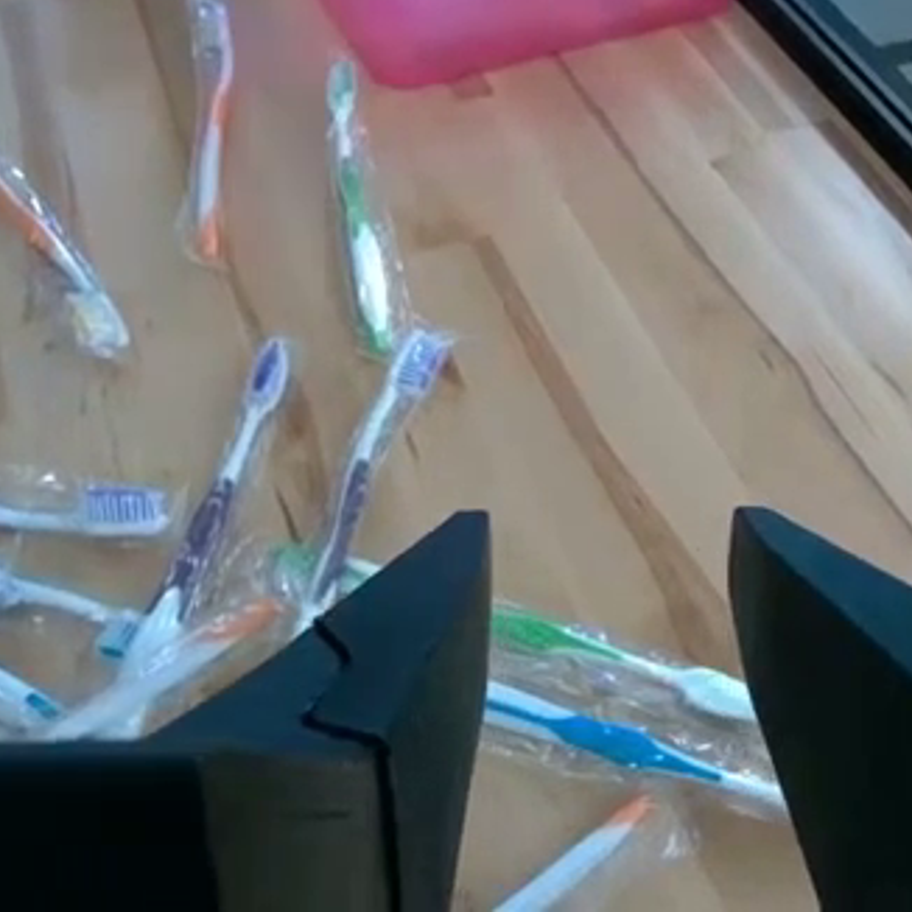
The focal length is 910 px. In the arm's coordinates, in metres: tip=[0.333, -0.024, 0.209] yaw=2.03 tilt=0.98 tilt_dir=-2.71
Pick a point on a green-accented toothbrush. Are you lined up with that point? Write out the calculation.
Green-accented toothbrush: pixel (527, 630)
Where the gripper would land if lowered straight down: (546, 861)
Error right in the image ≈ -0.007 m
Error up in the image ≈ 0.074 m
Image right, in the arm's axes = (cos(yaw), sin(yaw)) = (cos(2.03), sin(2.03)) = (-0.443, 0.896)
Image up, in the arm's axes = (-sin(yaw), cos(yaw)) = (-0.896, -0.443)
Move = error right × image right + error up × image up = -0.007 × (-0.443, 0.896) + 0.074 × (-0.896, -0.443) = (-0.063, -0.039) m
New position = tip + move = (0.333, -0.024) + (-0.063, -0.039) = (0.270, -0.063) m
Distance to move = √((-0.063)² + (-0.039)²) = 0.074 m
Lined up (within 0.02 m)? 0.074 ≥ 0.02, so no
